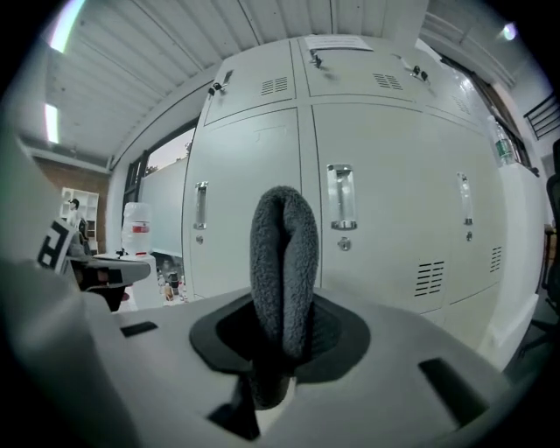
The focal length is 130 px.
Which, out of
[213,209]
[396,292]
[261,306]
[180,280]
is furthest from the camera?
[180,280]

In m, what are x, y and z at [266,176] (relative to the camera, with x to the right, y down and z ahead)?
(-0.027, -0.081, 0.234)

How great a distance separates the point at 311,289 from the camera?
0.071m

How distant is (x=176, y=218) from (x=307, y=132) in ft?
5.826

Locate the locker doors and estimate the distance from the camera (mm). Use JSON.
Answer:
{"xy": [395, 174], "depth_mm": 178}

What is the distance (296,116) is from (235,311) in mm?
314

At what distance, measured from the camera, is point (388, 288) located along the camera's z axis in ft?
0.560

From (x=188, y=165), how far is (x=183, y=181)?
1.478 metres

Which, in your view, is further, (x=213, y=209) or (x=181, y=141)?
(x=181, y=141)

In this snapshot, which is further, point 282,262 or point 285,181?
point 285,181

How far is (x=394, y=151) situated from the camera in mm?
179

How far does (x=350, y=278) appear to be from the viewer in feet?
0.620

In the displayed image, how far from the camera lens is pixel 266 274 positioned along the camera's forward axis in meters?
0.074

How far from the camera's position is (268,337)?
6.2cm

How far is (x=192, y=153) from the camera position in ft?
0.965

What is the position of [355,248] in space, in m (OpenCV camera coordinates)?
(0.118, 0.044, 0.191)

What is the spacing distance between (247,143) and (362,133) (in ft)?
0.749

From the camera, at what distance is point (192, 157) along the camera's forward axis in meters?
0.292
